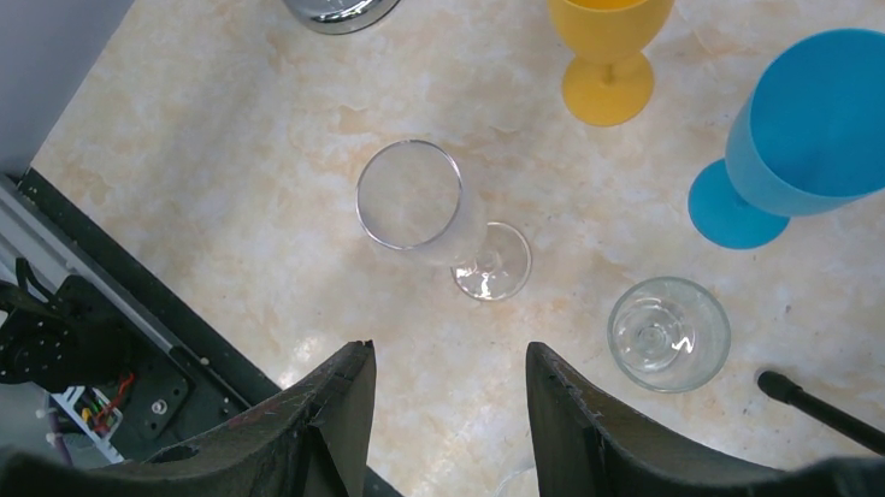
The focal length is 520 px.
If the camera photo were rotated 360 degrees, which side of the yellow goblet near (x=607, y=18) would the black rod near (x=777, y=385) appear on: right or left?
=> right
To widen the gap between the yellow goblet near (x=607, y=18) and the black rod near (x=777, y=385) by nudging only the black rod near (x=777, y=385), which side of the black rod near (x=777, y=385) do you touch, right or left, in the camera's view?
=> left
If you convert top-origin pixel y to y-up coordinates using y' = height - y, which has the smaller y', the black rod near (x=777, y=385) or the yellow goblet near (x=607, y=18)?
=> the black rod
